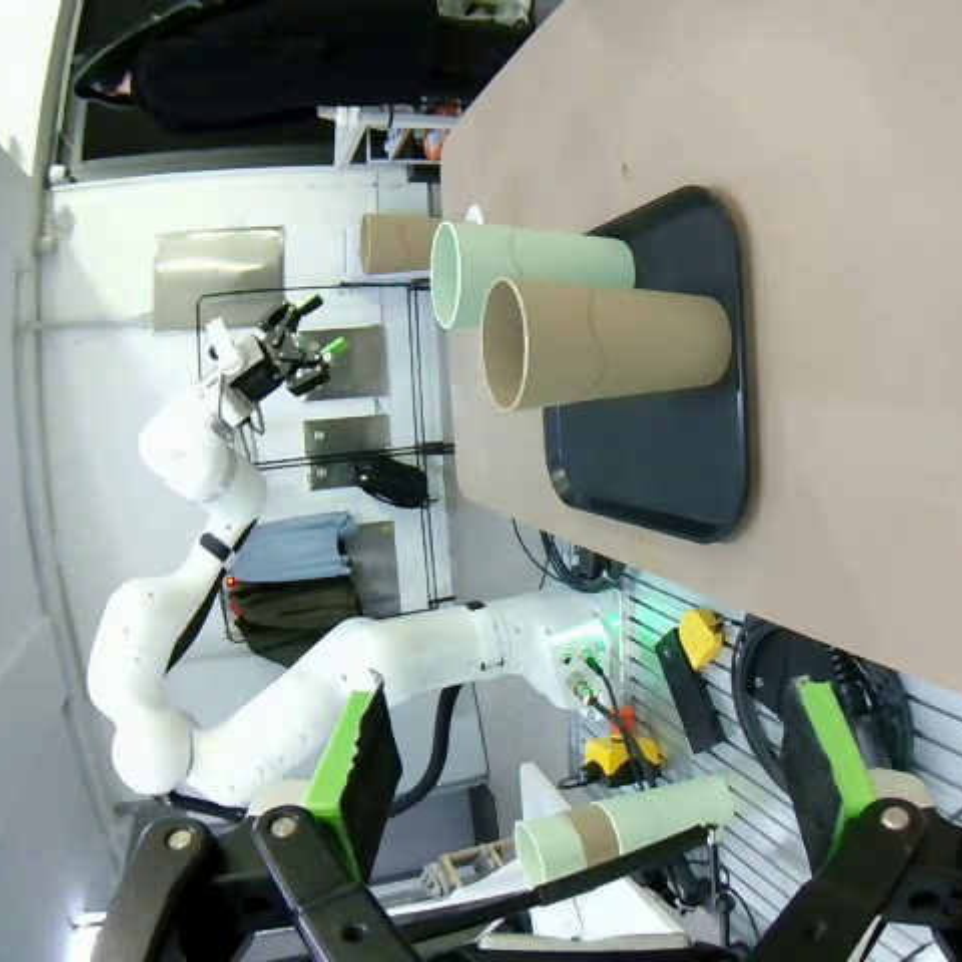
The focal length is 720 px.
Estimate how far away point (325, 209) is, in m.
3.95
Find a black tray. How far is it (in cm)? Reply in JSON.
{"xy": [658, 461], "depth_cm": 60.1}
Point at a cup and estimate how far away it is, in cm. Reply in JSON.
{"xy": [560, 341], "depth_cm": 42.4}
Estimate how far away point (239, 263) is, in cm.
379.5
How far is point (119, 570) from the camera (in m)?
3.84
